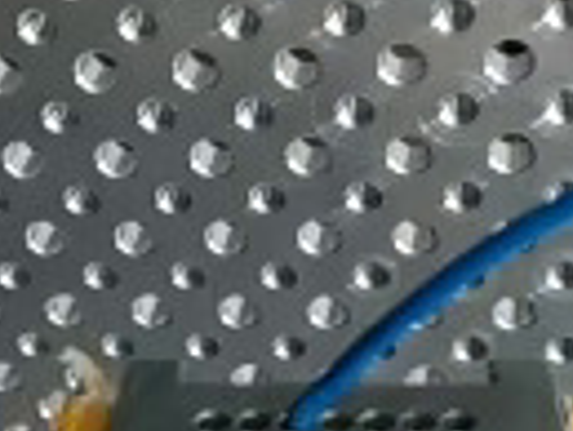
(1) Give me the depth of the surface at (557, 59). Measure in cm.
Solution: approximately 24.9 cm
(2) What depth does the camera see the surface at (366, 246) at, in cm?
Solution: approximately 28.0 cm
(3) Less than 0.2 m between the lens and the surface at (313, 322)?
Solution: no
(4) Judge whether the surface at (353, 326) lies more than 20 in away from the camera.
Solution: no
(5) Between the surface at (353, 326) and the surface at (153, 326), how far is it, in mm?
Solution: approximately 46 mm
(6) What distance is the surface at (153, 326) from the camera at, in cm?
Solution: approximately 30.2 cm
